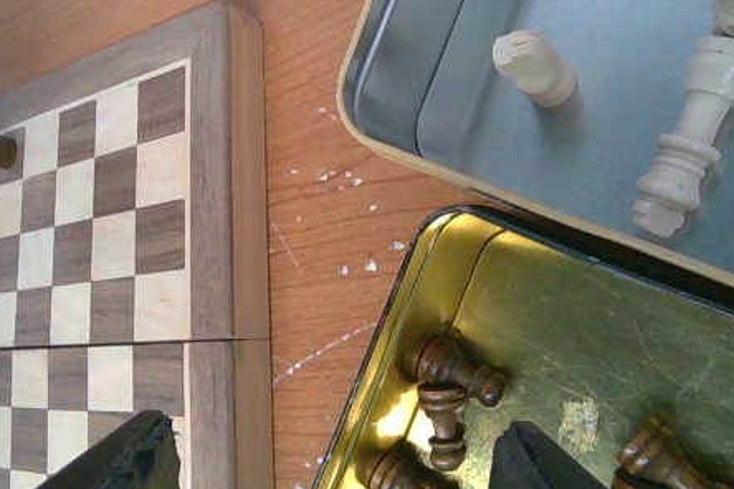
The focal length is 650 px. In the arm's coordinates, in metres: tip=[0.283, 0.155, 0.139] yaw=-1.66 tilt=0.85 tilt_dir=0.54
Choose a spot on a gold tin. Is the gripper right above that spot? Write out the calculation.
Gold tin: pixel (609, 337)
Spot straight below the gripper: (571, 384)
Gap right in the image ≈ 0.012 m
Gap up in the image ≈ 0.014 m
Image right, in the arm's axes = (cos(yaw), sin(yaw)) = (cos(-1.66), sin(-1.66)) = (-0.089, -0.996)
Image up, in the arm's axes = (-sin(yaw), cos(yaw)) = (0.996, -0.089)
Move = gap right · image right + gap up · image up = 0.012 · (-0.089, -0.996) + 0.014 · (0.996, -0.089) = (0.013, -0.013) m
Goal = tip + move = (0.283, 0.155) + (0.013, -0.013) = (0.296, 0.142) m
Distance to move = √(0.013² + (-0.013)²) = 0.018 m
Lined up (within 0.02 m)? 0.018 < 0.02, so yes
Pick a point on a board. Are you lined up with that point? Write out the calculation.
Board: pixel (85, 284)
Spot straight below the gripper: (571, 384)
Gap right in the image ≈ -0.211 m
Gap up in the image ≈ 0.038 m
Image right, in the arm's axes = (cos(yaw), sin(yaw)) = (cos(-1.66), sin(-1.66)) = (-0.089, -0.996)
Image up, in the arm's axes = (-sin(yaw), cos(yaw)) = (0.996, -0.089)
Move = gap right · image right + gap up · image up = -0.211 · (-0.089, -0.996) + 0.038 · (0.996, -0.089) = (0.057, 0.207) m
Goal = tip + move = (0.283, 0.155) + (0.057, 0.207) = (0.340, 0.362) m
Distance to move = √(0.057² + 0.207²) = 0.215 m
Lined up (within 0.02 m)? 0.215 ≥ 0.02, so no
